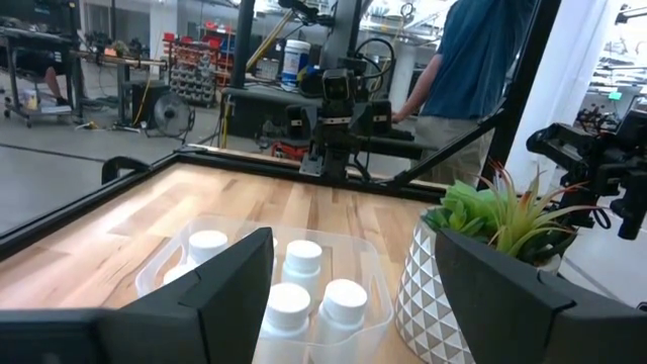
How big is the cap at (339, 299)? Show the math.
Real span ≈ 3.5 cm
Endpoints: (324, 296), (365, 306)
Span in the image = √((365 − 324)² + (306 − 296)²) = 42 px
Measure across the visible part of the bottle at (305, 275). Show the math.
Real span ≈ 3.8 cm
Endpoints: (282, 273), (319, 277)
Span in the image = √((319 − 282)² + (277 − 273)²) = 37 px
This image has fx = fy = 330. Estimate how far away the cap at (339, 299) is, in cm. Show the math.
Depth = focal length × real span / span in the image = 330 × 3.5 / 42 = 27.5 cm
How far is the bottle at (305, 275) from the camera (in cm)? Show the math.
Depth = focal length × real span / span in the image = 330 × 3.8 / 37 = 33.9 cm
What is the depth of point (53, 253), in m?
0.381
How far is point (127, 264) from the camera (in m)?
0.385
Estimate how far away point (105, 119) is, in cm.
379.4
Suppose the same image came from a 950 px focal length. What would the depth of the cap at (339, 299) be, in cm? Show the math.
Depth = focal length × real span / span in the image = 950 × 3.5 / 42 = 79.2 cm
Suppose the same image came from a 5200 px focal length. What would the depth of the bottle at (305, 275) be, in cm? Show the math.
Depth = focal length × real span / span in the image = 5200 × 3.8 / 37 = 534.1 cm
